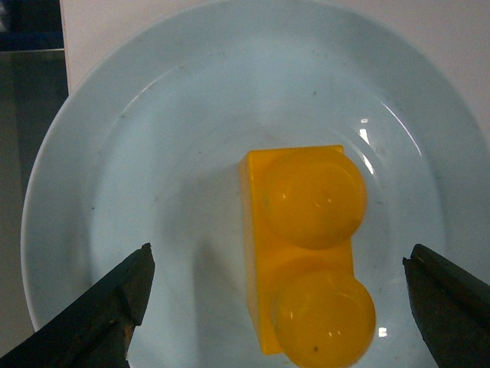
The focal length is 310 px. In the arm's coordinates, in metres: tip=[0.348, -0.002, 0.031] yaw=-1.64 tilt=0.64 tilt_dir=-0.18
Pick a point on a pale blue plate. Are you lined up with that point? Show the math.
Pale blue plate: pixel (152, 139)
Going straight down, the gripper lands at: (275, 263)
Offset right in the picture ≈ -0.045 m
Offset up in the picture ≈ 0.048 m
Picture right, in the arm's axes = (cos(yaw), sin(yaw)) = (cos(-1.64), sin(-1.64)) = (-0.069, -0.998)
Picture up, in the arm's axes = (-sin(yaw), cos(yaw)) = (0.998, -0.069)
Move = offset right × picture right + offset up × picture up = -0.045 × (-0.069, -0.998) + 0.048 × (0.998, -0.069) = (0.051, 0.042) m
Target = tip + move = (0.348, -0.002) + (0.051, 0.042) = (0.399, 0.040) m
Distance to move = √(0.051² + 0.042²) = 0.066 m
Lined up (within 0.02 m)? 0.066 ≥ 0.02, so no
